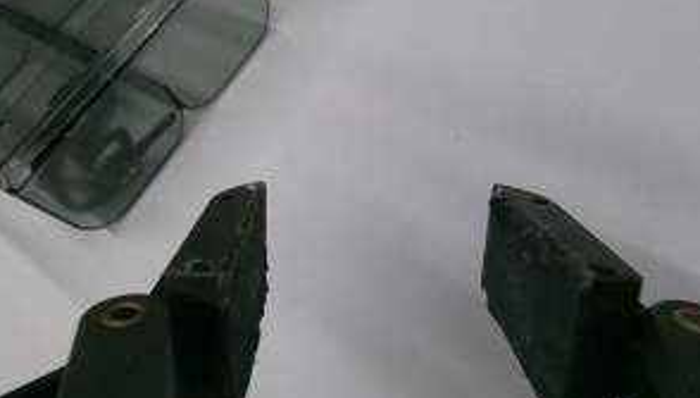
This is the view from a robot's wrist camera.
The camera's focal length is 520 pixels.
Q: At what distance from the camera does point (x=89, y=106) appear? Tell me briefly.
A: Estimated at 16.7 centimetres.
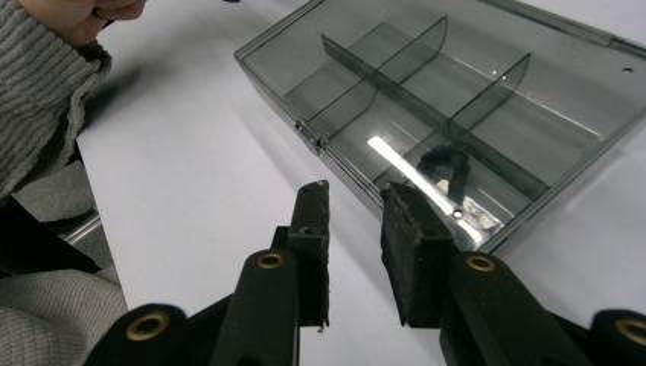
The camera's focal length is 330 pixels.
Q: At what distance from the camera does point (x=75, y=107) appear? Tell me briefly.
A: Estimated at 30.0 centimetres.
